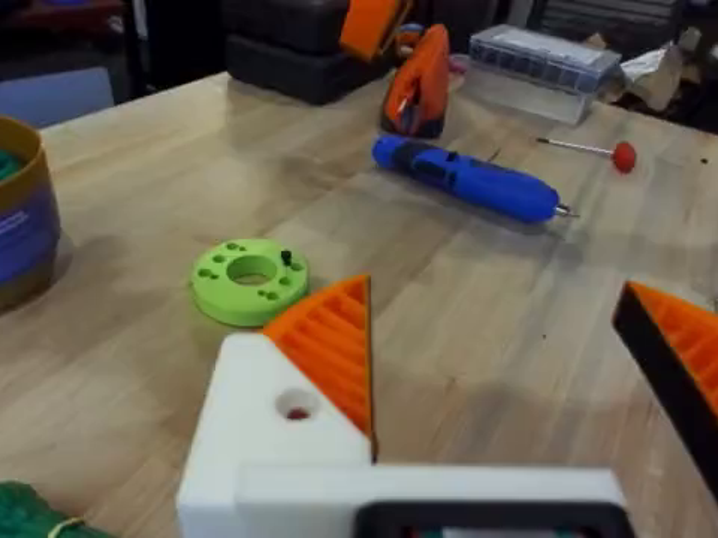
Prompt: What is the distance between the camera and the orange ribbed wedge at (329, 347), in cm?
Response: approx. 16.3cm

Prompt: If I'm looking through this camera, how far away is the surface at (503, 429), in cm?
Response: approx. 34.8cm

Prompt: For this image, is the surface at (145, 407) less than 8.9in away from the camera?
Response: no

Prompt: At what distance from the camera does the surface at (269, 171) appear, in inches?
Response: approx. 23.2in

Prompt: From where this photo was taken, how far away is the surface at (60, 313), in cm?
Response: approx. 39.0cm

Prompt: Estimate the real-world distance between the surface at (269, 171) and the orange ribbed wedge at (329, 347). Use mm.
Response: approx. 453mm

